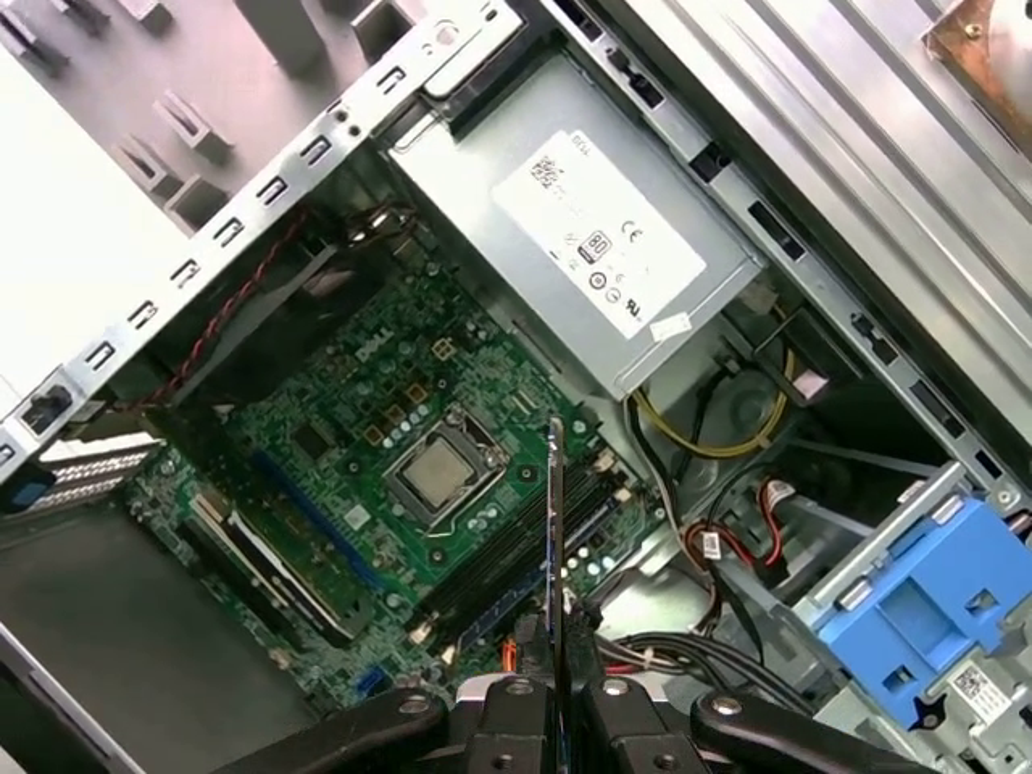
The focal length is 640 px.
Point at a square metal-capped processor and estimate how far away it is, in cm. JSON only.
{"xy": [442, 474], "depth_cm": 38.8}
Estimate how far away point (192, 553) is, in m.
0.393
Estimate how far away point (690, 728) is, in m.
0.103
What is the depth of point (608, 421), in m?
0.401
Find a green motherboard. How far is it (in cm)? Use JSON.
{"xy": [345, 508], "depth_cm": 39.4}
